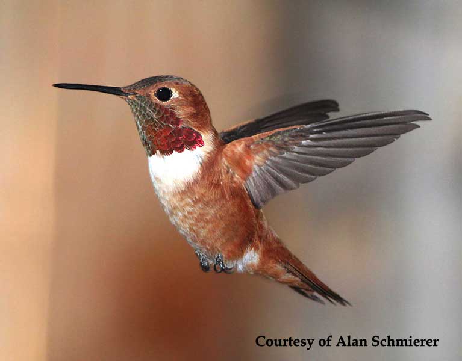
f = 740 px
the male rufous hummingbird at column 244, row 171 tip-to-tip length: 8 cm
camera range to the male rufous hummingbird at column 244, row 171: 17 cm
